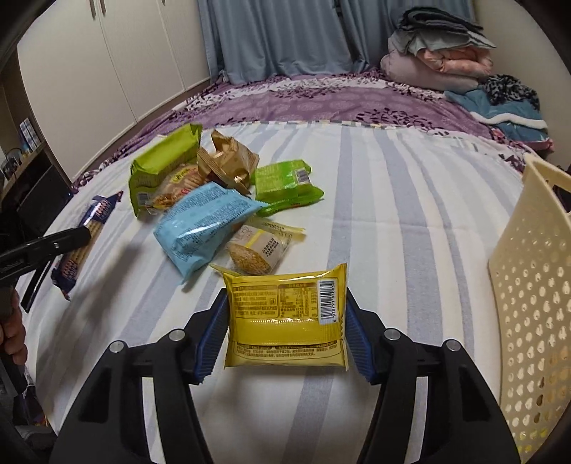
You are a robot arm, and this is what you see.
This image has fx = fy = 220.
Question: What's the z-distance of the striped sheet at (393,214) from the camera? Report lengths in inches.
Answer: about 7.7 inches

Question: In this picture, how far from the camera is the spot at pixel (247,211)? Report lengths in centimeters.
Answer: about 19.2 centimeters

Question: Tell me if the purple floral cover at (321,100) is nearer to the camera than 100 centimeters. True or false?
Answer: true

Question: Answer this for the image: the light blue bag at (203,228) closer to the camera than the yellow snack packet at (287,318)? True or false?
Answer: false

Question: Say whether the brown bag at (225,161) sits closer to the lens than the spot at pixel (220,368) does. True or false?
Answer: false

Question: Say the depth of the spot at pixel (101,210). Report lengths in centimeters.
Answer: about 15.8 centimeters

